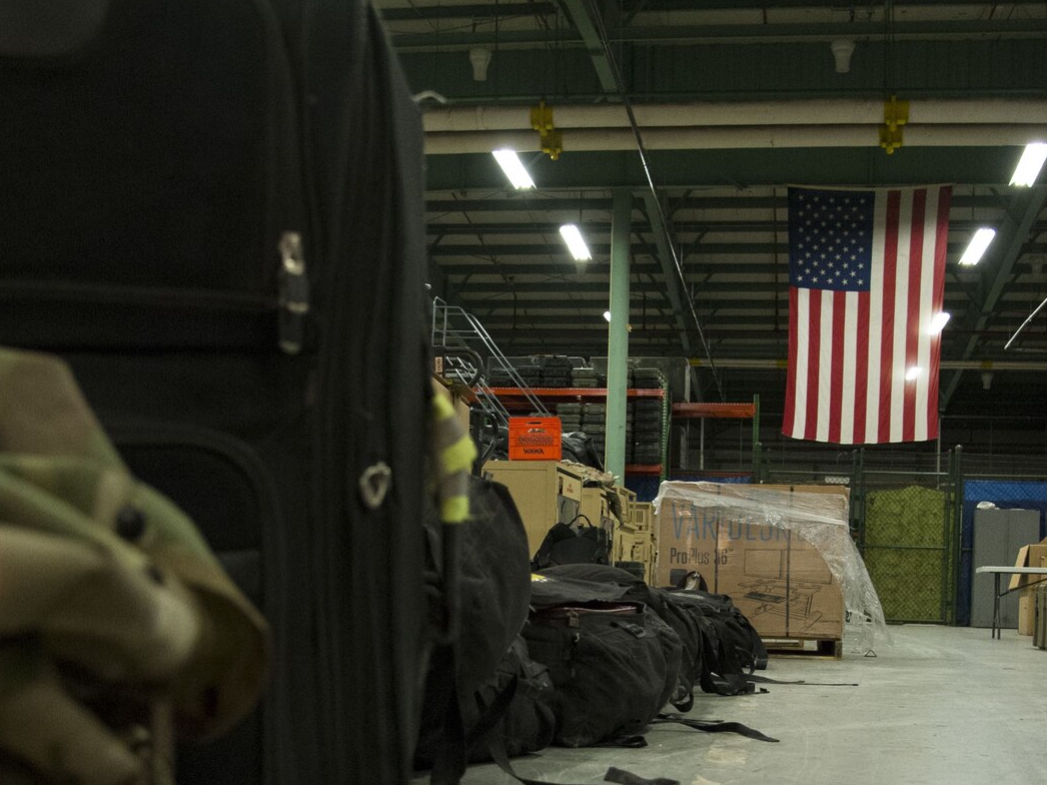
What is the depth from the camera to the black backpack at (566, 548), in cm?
553.9
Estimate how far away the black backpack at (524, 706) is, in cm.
321.9
